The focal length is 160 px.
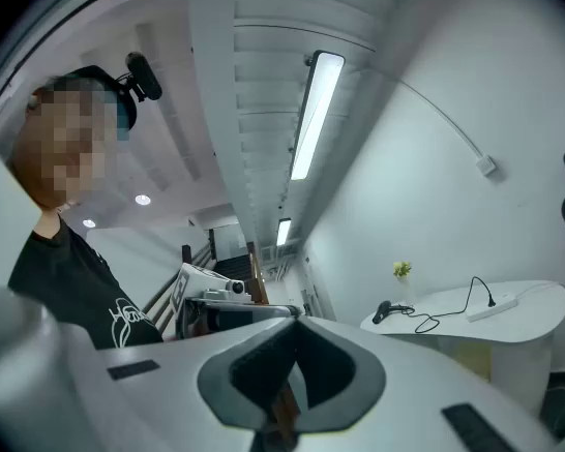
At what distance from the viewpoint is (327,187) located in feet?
7.661

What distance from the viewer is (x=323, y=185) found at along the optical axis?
2.445 m

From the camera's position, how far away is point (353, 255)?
193.6 cm

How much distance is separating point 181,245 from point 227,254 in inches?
79.37

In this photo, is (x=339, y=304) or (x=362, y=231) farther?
(x=339, y=304)

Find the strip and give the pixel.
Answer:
(494, 308)

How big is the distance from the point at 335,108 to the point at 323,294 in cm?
336.4

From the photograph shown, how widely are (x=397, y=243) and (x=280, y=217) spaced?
7.829 feet

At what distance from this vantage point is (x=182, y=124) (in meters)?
1.677

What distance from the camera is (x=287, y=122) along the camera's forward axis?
1544 millimetres

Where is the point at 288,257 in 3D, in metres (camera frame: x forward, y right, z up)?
(4.836, 0.173, -0.976)

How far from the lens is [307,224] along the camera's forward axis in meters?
3.472

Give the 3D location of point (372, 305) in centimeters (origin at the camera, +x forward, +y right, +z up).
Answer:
(162.9, 112.0, -99.2)

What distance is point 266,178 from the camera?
2.218 metres

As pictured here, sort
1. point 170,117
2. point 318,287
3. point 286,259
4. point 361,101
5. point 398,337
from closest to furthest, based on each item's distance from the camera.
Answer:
point 398,337, point 361,101, point 170,117, point 318,287, point 286,259

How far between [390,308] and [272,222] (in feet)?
9.188

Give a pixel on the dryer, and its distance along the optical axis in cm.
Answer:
(383, 312), 86.6 cm

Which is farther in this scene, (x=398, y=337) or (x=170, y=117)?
(x=170, y=117)

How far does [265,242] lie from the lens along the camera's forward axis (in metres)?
4.166
